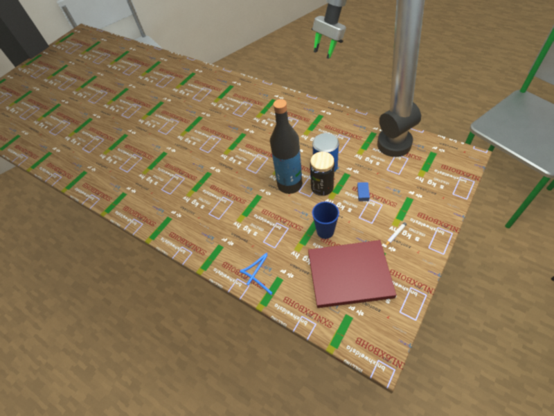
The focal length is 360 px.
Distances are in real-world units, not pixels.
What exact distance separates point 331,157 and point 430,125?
1765mm

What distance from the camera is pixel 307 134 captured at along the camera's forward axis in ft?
3.917

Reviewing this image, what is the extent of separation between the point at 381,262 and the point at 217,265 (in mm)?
418

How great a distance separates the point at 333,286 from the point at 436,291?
1.163 metres

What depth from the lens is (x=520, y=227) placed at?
1.947 m

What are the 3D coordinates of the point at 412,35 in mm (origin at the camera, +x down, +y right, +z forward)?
(-394, 310, 832)

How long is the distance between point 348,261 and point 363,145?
41.5 centimetres

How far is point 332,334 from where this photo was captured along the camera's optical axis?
0.829 meters

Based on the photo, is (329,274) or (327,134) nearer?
(329,274)

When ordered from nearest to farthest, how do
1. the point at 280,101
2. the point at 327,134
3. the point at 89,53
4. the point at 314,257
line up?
the point at 280,101 < the point at 314,257 < the point at 327,134 < the point at 89,53

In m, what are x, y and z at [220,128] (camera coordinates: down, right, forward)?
(-0.274, -0.195, 1.254)

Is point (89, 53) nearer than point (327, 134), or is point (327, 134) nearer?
point (327, 134)

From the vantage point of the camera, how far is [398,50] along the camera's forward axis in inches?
34.24

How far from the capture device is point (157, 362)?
1751 mm

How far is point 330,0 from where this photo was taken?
1.065 m

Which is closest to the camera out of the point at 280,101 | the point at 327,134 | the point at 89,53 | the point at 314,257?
the point at 280,101

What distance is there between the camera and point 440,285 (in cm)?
181.8

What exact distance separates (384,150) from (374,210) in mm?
208

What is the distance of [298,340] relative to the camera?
174.2cm

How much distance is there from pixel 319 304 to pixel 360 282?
112 mm

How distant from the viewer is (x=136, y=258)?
82.31 inches

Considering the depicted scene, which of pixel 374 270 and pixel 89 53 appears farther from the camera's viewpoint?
pixel 89 53

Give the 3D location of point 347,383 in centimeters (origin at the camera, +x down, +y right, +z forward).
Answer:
(78.0, 31.6, 161.4)
